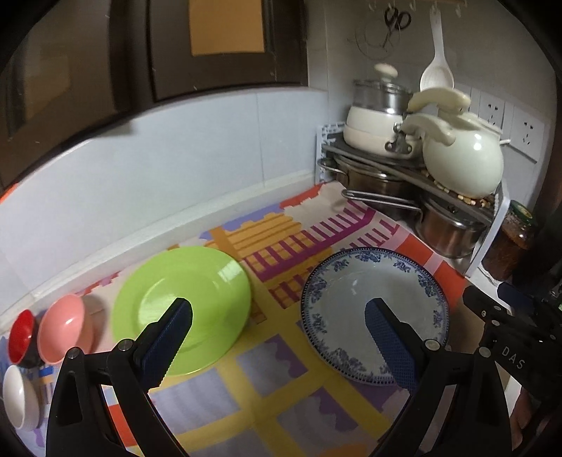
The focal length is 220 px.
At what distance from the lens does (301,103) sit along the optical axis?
0.37 meters

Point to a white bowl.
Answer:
(19,401)

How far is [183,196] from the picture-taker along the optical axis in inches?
13.56

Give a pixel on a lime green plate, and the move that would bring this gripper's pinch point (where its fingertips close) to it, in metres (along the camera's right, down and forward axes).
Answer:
(202, 287), offset (-0.110, 0.035, 0.161)

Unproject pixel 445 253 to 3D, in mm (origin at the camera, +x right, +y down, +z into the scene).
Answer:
(308, 27, 310)

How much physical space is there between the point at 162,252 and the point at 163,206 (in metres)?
0.08

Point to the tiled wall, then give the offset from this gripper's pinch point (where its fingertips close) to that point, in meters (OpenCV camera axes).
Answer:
(140, 168), offset (-0.215, -0.144, 0.143)

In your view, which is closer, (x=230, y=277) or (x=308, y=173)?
(x=230, y=277)

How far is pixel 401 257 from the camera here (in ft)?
1.00

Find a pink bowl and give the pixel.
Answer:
(65,327)

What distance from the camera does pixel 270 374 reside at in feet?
0.66

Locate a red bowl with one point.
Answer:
(21,337)

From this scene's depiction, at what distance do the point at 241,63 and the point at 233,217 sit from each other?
31.6 centimetres

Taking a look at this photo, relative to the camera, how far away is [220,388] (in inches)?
7.38

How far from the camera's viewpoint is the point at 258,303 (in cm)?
27.6

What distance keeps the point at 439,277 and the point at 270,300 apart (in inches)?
10.84

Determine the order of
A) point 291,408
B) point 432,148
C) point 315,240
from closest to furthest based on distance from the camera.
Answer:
1. point 291,408
2. point 432,148
3. point 315,240

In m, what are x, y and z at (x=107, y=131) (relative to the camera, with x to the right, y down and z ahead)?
(-0.246, -0.155, 0.208)

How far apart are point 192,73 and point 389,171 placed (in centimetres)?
38.9

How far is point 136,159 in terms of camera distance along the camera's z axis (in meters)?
0.26

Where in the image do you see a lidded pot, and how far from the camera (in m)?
[379, 119], 0.304 m

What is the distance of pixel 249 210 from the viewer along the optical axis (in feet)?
1.38
